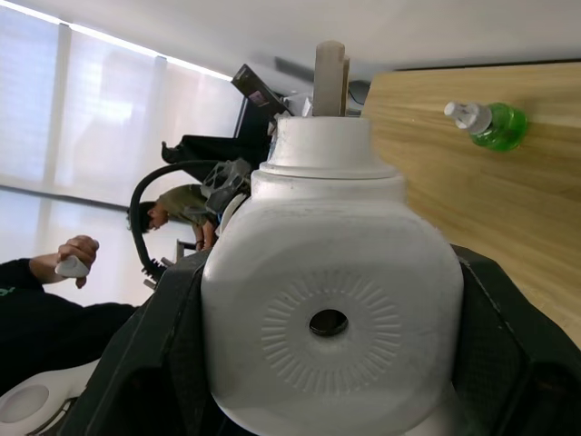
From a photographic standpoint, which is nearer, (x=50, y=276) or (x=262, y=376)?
(x=262, y=376)

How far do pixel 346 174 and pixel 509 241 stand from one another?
0.371m

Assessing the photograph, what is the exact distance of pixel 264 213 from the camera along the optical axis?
71mm

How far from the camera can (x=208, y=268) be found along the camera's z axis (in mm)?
73

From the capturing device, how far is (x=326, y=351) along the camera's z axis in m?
0.075

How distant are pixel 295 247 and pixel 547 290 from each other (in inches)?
14.14

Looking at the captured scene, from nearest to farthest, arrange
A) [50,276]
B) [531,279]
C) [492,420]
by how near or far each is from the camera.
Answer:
[492,420] < [531,279] < [50,276]

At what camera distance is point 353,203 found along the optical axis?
0.237ft

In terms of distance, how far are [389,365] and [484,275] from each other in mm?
27

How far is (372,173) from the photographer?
0.244 feet

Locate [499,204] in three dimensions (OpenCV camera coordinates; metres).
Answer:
(0.231, -0.018, 0.389)

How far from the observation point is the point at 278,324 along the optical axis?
73mm

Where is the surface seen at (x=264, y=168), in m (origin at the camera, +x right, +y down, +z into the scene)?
(-0.006, -0.012, 0.080)

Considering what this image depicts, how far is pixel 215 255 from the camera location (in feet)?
0.238

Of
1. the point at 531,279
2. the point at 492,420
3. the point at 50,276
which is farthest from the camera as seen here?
the point at 50,276

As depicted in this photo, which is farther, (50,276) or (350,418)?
(50,276)

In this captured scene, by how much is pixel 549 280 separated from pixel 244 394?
35.7 cm

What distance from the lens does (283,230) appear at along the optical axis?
0.068 metres

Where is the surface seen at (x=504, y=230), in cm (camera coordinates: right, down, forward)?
(23.0, 1.0, 38.0)

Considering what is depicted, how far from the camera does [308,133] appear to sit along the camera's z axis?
0.246ft

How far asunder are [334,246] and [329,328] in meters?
0.021

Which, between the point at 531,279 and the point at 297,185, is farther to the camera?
the point at 531,279

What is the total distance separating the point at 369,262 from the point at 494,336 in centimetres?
2.6
